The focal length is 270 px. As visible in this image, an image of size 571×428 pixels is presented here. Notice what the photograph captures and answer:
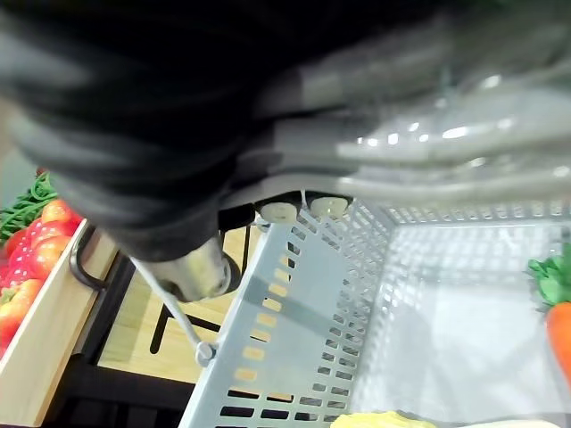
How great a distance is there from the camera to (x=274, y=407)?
8.07 inches

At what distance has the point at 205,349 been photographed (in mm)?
174

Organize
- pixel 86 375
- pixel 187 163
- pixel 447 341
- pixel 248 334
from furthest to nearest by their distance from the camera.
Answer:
pixel 86 375
pixel 447 341
pixel 248 334
pixel 187 163

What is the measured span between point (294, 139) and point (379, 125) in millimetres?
20

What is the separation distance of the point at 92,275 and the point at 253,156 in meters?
0.503

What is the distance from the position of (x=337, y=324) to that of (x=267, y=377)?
9.5 cm

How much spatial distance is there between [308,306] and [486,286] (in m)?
0.179

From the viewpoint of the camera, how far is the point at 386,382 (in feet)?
0.864

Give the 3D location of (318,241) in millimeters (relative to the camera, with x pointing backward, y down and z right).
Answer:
(-252, 16, 37)

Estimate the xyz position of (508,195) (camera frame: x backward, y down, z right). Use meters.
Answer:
(-0.061, -0.006, 0.052)

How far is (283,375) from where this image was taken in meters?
0.214

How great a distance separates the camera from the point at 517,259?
10.19 inches

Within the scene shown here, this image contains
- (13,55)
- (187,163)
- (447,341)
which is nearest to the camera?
(13,55)

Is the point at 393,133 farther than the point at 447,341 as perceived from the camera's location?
No

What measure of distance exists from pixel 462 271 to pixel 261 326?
222 mm

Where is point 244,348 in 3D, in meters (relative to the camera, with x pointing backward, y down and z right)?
(-0.190, 0.088, -0.024)

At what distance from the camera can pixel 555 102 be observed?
4.8 centimetres

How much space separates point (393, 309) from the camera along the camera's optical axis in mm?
299

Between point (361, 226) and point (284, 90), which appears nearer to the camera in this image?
point (284, 90)

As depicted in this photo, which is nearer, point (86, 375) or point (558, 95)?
point (558, 95)

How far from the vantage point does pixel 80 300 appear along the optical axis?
427 mm

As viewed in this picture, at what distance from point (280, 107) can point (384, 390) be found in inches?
11.45

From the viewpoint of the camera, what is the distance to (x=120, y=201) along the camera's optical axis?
62 mm
